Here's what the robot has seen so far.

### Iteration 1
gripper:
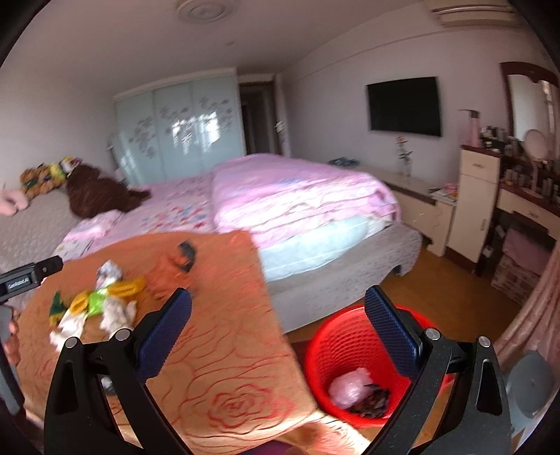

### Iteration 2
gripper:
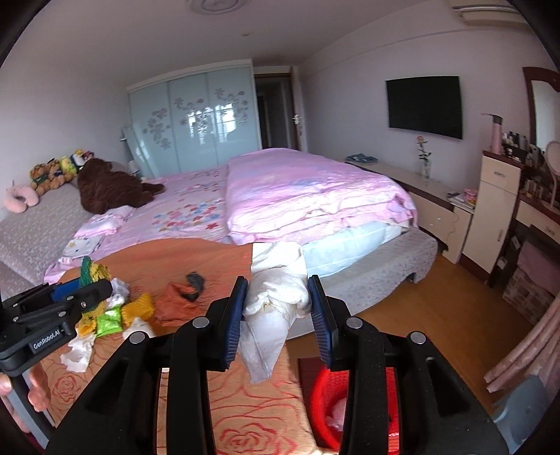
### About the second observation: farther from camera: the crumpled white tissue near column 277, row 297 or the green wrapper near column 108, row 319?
The green wrapper is further away.

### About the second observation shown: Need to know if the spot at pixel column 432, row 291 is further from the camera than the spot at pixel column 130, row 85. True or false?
false


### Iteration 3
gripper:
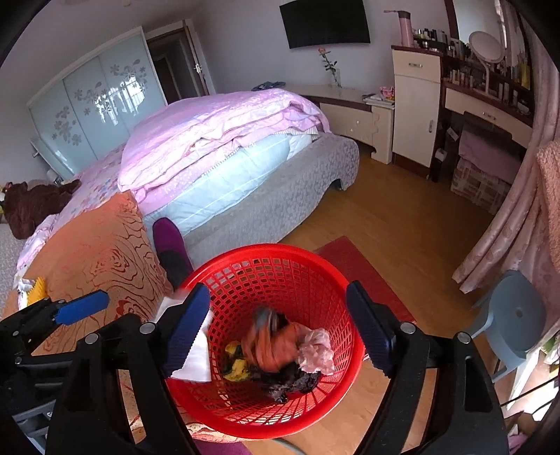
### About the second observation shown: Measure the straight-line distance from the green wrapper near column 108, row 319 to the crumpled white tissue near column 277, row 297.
Around 0.3 meters.


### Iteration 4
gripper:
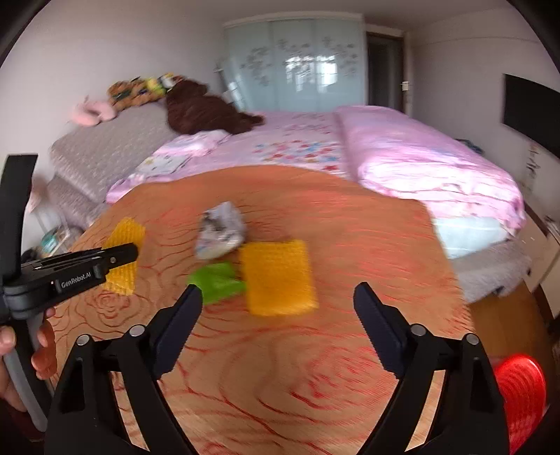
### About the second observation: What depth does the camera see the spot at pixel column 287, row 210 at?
I'd estimate 0.8 meters.


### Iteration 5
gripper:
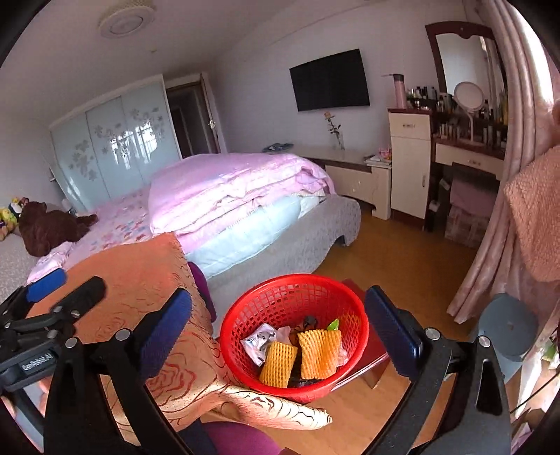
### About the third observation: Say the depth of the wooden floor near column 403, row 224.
0.9 meters from the camera.

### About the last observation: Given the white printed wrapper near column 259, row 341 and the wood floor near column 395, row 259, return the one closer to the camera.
The white printed wrapper.

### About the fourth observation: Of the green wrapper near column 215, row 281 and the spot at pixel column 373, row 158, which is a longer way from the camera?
Farther: the spot at pixel column 373, row 158

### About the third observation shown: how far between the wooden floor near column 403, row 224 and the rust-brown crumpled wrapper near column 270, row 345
roughly 0.9 meters

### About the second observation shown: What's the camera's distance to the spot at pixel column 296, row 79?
The spot at pixel column 296, row 79 sits about 3.3 meters away.

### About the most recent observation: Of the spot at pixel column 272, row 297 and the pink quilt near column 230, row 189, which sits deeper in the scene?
That would be the pink quilt near column 230, row 189.

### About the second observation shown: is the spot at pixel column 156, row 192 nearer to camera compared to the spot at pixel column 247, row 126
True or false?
true

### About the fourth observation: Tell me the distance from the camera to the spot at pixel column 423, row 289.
About 0.2 meters from the camera.

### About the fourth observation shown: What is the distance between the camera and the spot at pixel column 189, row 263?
0.2 meters.

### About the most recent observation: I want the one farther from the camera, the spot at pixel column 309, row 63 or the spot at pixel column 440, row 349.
Probably the spot at pixel column 309, row 63.

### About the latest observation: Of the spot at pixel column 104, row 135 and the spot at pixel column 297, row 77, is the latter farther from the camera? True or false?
false

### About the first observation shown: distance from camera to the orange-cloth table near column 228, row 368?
About 0.2 meters from the camera.

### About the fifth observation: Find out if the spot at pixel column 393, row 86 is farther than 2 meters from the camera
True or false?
false

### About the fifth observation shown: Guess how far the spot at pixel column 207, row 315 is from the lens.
I'd estimate 0.4 meters.

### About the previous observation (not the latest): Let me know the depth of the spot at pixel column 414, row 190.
0.6 meters.

